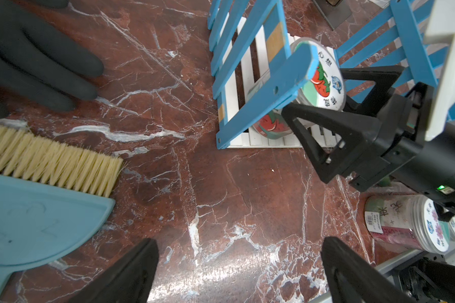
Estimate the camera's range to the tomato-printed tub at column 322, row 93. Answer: Approx. 17.2 cm
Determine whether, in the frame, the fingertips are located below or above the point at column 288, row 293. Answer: Above
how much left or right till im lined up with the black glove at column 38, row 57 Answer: Left 19.0 cm
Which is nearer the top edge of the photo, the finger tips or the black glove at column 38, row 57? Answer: The black glove at column 38, row 57
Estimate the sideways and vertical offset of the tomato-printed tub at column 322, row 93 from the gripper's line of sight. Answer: Right 8.4 cm, up 5.7 cm
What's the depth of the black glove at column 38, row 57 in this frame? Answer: Approx. 16.3 cm
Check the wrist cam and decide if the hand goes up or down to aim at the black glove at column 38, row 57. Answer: Up
